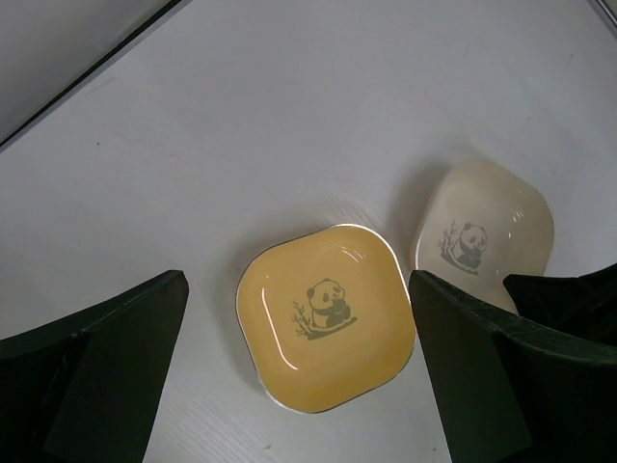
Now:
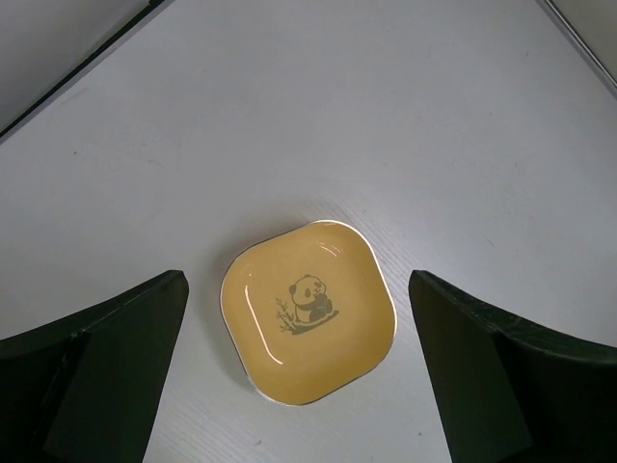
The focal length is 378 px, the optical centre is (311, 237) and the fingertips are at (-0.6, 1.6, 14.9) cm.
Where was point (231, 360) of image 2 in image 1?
[244, 362]
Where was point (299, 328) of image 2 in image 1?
[315, 333]
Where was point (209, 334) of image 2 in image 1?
[224, 335]
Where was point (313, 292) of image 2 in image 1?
[332, 297]
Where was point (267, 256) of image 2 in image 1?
[286, 258]
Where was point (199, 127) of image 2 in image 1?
[222, 123]
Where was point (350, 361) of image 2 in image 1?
[366, 370]
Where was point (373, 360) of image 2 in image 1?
[390, 371]
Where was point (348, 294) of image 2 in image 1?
[367, 301]
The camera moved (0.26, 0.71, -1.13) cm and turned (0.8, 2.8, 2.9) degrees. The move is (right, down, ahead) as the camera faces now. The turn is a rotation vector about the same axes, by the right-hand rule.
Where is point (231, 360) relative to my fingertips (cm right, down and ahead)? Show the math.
In image 1: (244, 362)
Lens distortion: small
With the camera's turn undone = (244, 362) rotated by (-0.8, -2.8, -2.9) degrees = (231, 373)
Shift in y = 373 − 360 = 13 px
Pixels from centre = 373 − 237 = 136 px
Depth = (focal length × move down − pixels from centre × move ahead) ÷ shift = (378 × 0.71 − 136 × (-1.13)) ÷ 13 = (268.38 − (-153.68)) ÷ 13 = 422.06 ÷ 13 = 32.5 cm
Right of the camera = (x − centre x) × depth ÷ focal length = (231 − 311) × 32.5 ÷ 378 = -6.9 cm
Down from the camera = (y − centre y) × depth ÷ focal length = (360 − 237) × 32.5 ÷ 378 = 10.6 cm
Offset = (right, down, depth) − fingertips = (-6.9, 10.6, 32.5) − (-0.6, 1.6, 14.9) = (-6.3, 9.0, 17.6) cm
Between the fingers? no
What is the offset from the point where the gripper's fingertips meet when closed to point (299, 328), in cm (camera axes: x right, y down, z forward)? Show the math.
In image 1: (315, 333)
Lens distortion: small
With the camera's turn undone = (315, 333) rotated by (-0.8, -2.8, -2.9) degrees = (302, 339)
Shift in y = 339 − 328 = 11 px
Pixels from centre = 339 − 237 = 102 px
Depth = (focal length × move down − pixels from centre × move ahead) ÷ shift = (378 × 0.71 − 102 × (-1.13)) ÷ 11 = (268.38 − (-115.26)) ÷ 11 = 383.64 ÷ 11 = 34.9 cm
Right of the camera = (x − centre x) × depth ÷ focal length = (299 − 311) × 34.9 ÷ 378 = -1.1 cm
Down from the camera = (y − centre y) × depth ÷ focal length = (328 − 237) × 34.9 ÷ 378 = 8.4 cm
Offset = (right, down, depth) − fingertips = (-1.1, 8.4, 34.9) − (-0.6, 1.6, 14.9) = (-0.5, 6.8, 20.0) cm
Between the fingers? no
